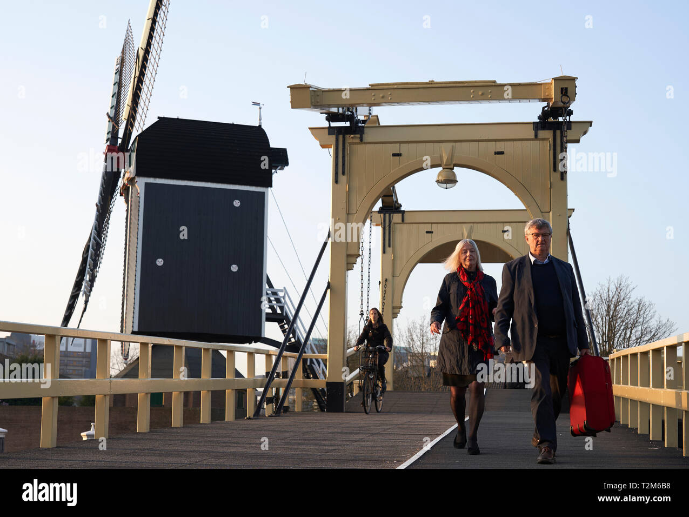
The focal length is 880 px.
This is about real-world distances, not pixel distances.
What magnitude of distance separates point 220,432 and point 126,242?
24195mm

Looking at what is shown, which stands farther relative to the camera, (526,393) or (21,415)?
(21,415)

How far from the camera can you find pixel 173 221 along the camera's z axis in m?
30.3

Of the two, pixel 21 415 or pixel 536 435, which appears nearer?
pixel 536 435

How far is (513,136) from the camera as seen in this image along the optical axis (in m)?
15.5

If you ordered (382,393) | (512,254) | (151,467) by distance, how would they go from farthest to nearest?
1. (512,254)
2. (382,393)
3. (151,467)

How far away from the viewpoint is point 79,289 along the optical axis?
35992 millimetres

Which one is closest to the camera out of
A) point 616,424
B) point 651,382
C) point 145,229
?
point 651,382

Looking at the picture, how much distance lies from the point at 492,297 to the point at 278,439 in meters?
2.52

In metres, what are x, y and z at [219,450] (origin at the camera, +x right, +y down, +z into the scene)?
(-1.02, 1.56, 7.17)

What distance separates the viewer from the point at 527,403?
1724cm

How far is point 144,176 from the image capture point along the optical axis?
100.0ft

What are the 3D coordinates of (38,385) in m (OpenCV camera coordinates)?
(-2.46, 1.02, 7.07)

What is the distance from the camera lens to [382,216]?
24.5 m

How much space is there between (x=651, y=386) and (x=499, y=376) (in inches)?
671

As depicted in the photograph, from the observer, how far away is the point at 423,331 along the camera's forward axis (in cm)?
5936

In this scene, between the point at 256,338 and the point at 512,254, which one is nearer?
the point at 512,254

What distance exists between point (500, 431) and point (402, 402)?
7.25 m

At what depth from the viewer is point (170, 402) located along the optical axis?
120 feet

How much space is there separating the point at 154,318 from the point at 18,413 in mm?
12604

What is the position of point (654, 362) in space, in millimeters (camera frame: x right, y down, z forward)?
(3091, 1033, 8782)

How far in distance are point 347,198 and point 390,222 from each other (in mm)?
8557
